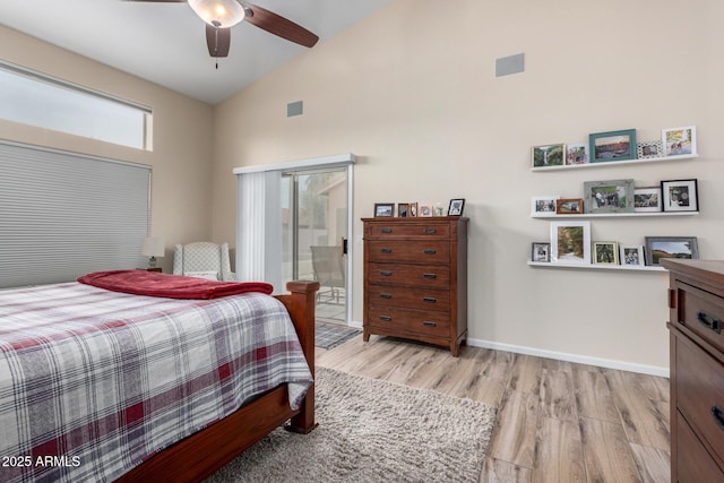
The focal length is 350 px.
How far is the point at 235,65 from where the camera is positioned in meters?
4.36

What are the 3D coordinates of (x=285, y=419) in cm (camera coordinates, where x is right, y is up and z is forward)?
(-38, -89, 174)

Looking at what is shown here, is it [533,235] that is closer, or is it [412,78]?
[533,235]

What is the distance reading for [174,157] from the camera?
4730 mm

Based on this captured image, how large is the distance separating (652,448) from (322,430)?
166cm

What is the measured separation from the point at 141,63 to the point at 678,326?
5209mm

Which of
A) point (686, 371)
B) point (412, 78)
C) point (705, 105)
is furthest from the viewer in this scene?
point (412, 78)

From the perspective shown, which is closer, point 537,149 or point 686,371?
point 686,371

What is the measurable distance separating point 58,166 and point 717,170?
231 inches

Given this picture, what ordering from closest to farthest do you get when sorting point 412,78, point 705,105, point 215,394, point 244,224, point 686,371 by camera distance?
point 686,371 → point 215,394 → point 705,105 → point 412,78 → point 244,224

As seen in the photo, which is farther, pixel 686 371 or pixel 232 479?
pixel 232 479

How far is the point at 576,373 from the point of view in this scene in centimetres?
269

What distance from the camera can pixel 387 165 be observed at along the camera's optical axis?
3816 mm

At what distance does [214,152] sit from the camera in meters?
5.25

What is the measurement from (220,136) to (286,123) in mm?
1318

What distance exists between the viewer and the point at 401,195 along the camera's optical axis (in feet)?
12.2

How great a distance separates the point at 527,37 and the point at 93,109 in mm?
4669

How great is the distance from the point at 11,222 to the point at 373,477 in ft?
13.3

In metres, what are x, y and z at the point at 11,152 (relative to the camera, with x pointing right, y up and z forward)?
(-3.36, 0.86, 3.33)

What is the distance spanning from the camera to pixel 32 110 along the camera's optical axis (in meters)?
3.50

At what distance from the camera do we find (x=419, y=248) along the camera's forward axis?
3.17 meters

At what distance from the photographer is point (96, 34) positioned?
3.52 meters

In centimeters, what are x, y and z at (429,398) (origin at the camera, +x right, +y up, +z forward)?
(43, -101, 223)
